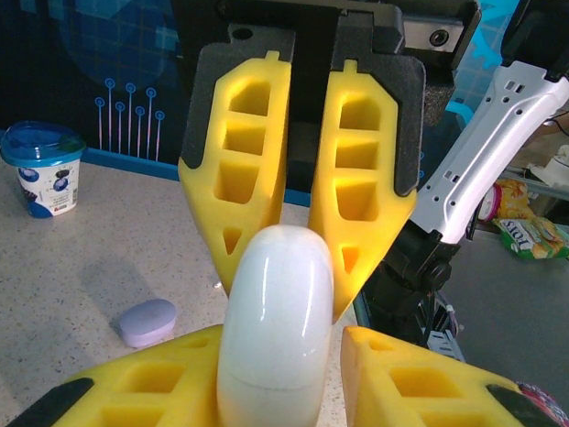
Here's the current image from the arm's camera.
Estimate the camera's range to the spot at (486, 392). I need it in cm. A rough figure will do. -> 6 cm
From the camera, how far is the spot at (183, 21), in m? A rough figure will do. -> 0.11 m
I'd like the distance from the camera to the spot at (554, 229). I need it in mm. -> 743 mm
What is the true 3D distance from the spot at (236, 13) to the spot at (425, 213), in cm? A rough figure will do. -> 35 cm
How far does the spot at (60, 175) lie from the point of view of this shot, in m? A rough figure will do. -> 0.47 m
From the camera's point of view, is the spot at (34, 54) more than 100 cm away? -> no
